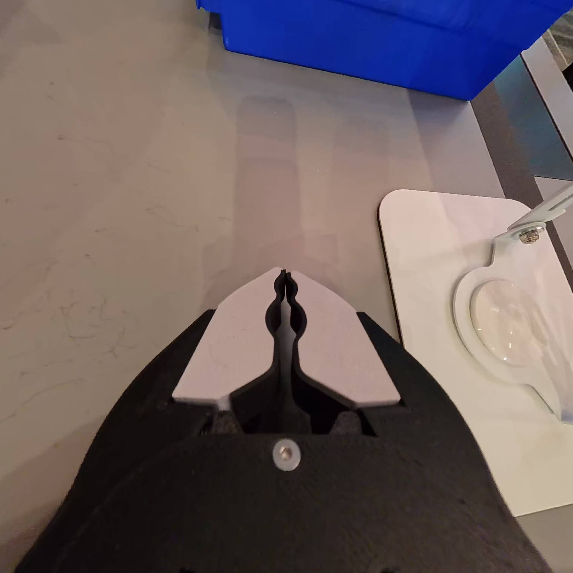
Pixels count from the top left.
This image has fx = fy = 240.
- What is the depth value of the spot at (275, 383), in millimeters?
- 73 mm from the camera.
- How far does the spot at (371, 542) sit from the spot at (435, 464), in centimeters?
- Best guess: 2.3 cm.
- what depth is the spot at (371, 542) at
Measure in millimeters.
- The camera is 40 mm from the spot at (371, 542).
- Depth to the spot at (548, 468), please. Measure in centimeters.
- Depth: 15.4 cm.
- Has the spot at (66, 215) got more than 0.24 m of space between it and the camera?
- No.
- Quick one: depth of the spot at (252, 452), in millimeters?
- 50 mm, roughly.
